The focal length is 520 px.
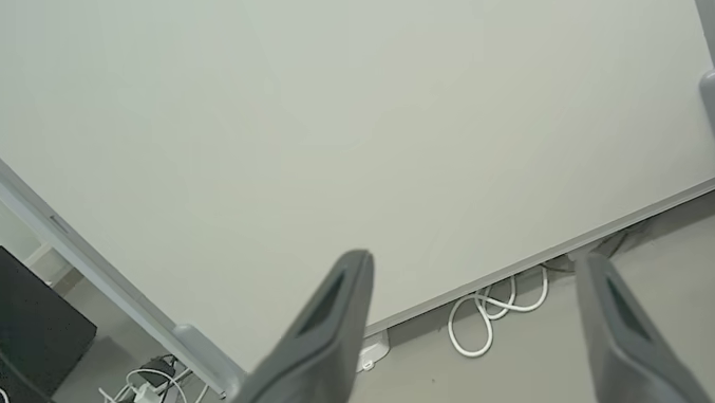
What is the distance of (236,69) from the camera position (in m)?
0.744

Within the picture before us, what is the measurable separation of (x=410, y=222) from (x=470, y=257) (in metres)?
0.116

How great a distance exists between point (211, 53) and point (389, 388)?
0.583m

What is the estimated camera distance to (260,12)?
27.52 inches

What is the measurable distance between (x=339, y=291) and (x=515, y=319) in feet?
2.599

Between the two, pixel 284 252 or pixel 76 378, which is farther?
pixel 76 378

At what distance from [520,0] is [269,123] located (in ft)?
1.233

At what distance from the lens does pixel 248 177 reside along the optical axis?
2.698 feet

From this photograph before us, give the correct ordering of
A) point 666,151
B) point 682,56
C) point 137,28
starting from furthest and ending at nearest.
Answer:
point 137,28
point 666,151
point 682,56

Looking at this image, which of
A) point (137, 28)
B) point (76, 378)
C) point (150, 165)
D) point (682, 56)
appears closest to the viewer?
point (682, 56)

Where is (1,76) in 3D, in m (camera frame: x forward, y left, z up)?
(0.817, 0.474, 0.166)

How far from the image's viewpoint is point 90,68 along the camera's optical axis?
78.4 centimetres

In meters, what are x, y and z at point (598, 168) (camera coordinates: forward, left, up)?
(0.708, -0.348, 0.051)

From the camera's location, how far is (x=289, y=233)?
2.827 feet

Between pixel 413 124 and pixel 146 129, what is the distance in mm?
377

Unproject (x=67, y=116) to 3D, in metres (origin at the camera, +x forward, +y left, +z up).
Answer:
(0.830, 0.399, 0.116)

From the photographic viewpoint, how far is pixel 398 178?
0.777 m

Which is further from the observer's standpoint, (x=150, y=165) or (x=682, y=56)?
(x=150, y=165)

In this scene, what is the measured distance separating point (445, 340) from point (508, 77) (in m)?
0.471

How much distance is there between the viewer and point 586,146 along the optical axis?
2.282ft

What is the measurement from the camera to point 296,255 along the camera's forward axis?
882mm

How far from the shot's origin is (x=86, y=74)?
0.790m

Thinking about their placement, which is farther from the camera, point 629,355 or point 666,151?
point 666,151
